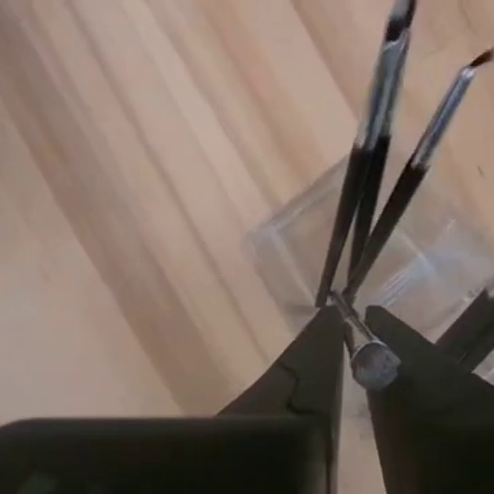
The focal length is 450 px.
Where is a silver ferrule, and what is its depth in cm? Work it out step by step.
Position in the image: (427, 144)
Edges: (416, 166), (468, 66)
Span in pixels = √((468 - 416)² + (166 - 66)²) = 113 px
Actual span ≈ 5.3 cm
Depth = focal length · actual span / span in pixels = 450 · 5.3 / 113 = 21.1 cm
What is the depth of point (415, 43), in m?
0.208
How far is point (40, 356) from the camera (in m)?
0.218
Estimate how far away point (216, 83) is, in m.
0.208
